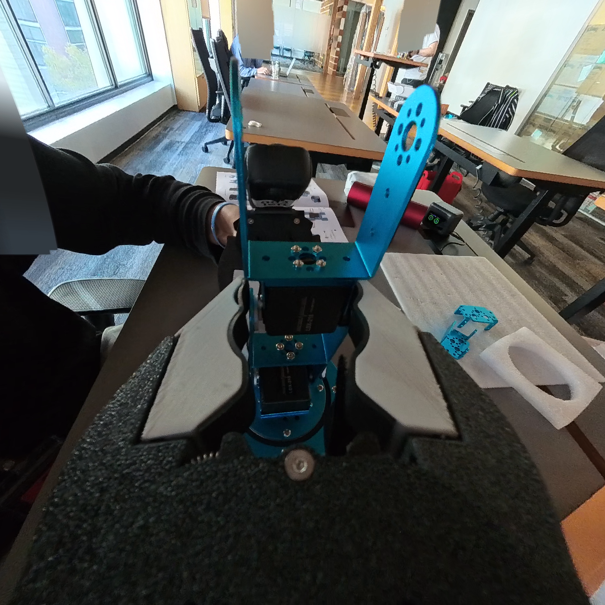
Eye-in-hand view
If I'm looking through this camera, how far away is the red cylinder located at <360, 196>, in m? 0.665
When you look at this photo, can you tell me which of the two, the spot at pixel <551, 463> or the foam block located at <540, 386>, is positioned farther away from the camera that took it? foam block located at <540, 386>
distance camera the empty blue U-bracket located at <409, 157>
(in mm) 88
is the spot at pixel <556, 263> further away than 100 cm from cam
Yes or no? yes
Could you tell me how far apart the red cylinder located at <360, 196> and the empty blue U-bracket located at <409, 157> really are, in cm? 63.1
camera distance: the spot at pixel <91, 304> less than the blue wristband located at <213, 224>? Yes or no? no
